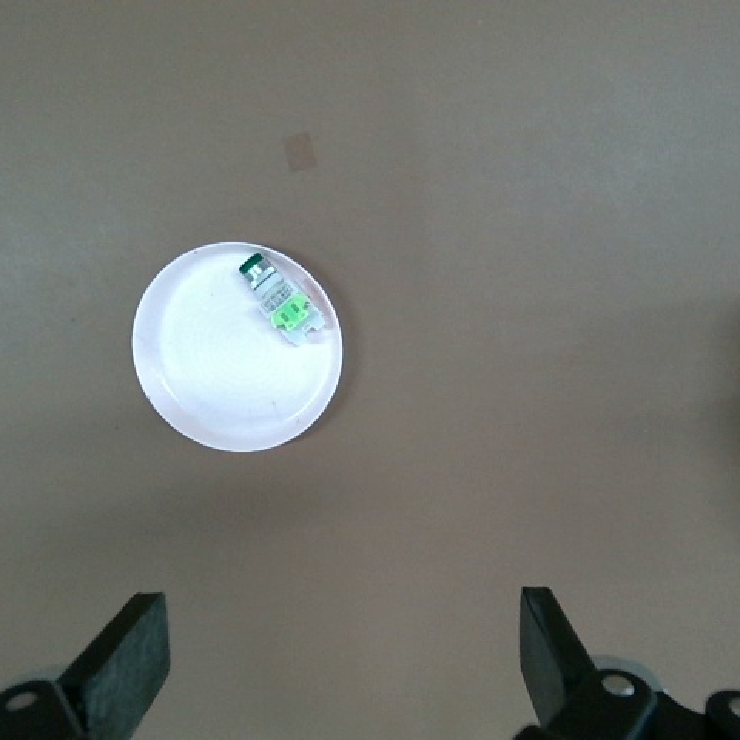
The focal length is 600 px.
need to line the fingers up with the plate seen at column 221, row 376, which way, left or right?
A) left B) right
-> A
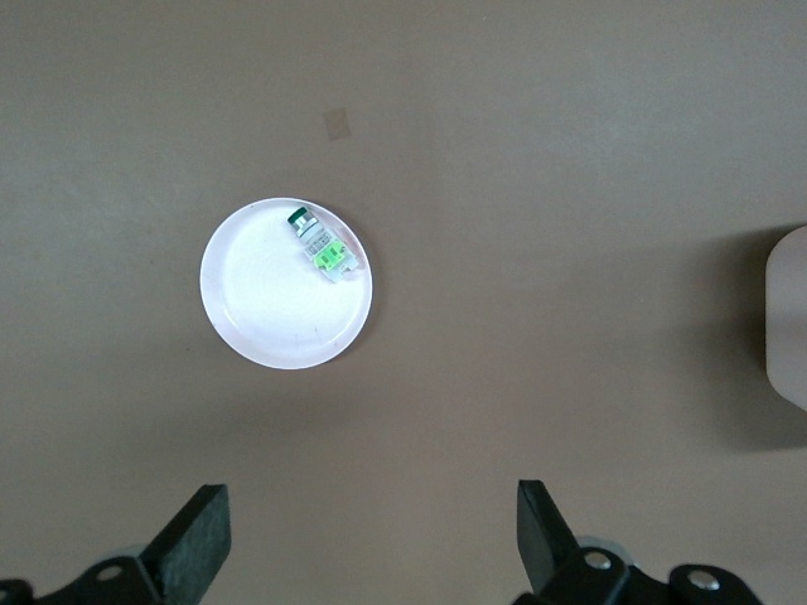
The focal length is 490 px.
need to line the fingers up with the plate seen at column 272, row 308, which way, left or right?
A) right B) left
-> B
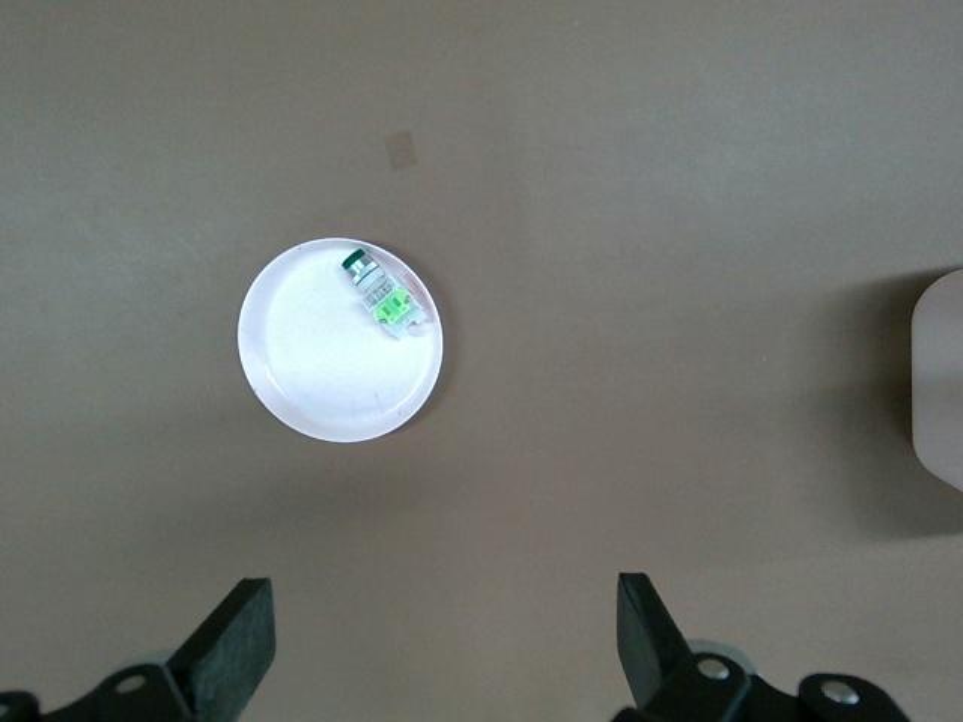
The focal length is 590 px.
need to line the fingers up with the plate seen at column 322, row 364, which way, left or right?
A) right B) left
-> B
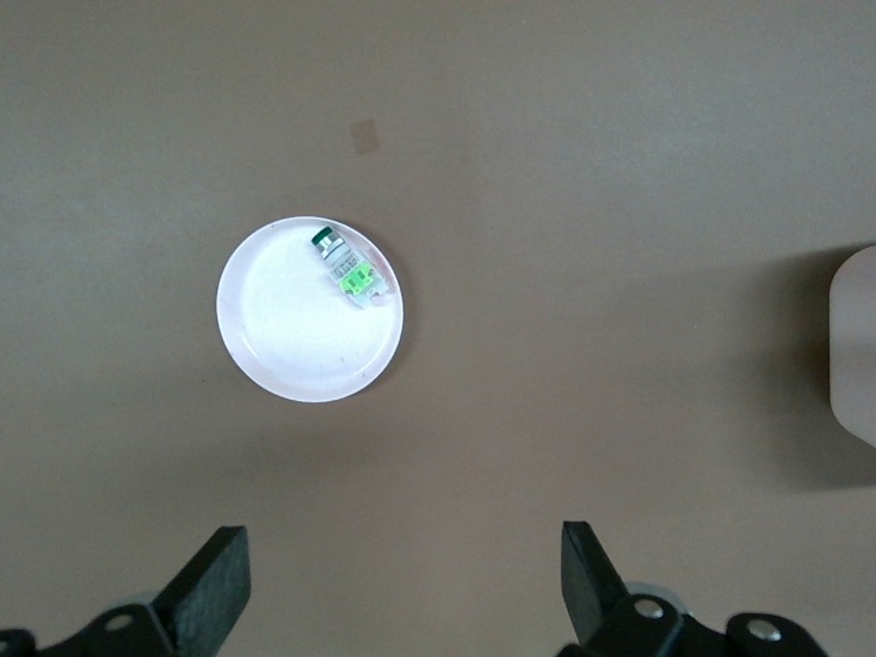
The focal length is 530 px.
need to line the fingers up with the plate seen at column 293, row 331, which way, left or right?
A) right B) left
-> B
